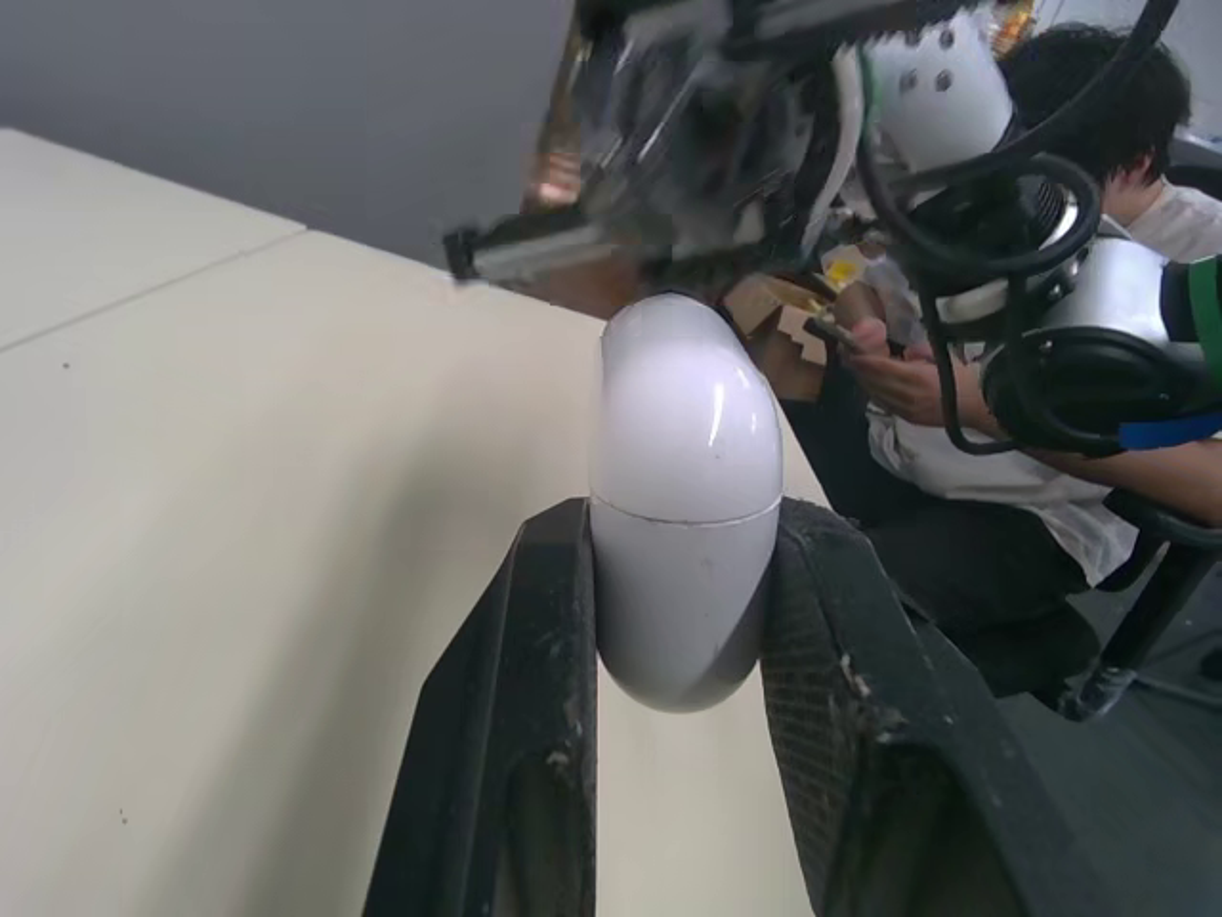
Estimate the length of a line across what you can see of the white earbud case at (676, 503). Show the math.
Real span ~ 2.0 cm
Endpoints: (588, 496), (777, 512)
Span in pixels = sqrt((777 - 588)**2 + (512 - 496)**2) = 190 px
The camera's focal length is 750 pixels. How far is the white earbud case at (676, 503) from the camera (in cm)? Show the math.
Distance = focal length * real span / span in pixels = 750 * 2.0 / 190 = 7.9 cm
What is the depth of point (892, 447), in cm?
100.0
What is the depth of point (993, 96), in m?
0.232
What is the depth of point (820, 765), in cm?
6.6
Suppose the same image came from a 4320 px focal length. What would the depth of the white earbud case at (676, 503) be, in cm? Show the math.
Distance = focal length * real span / span in pixels = 4320 * 2.0 / 190 = 45.5 cm
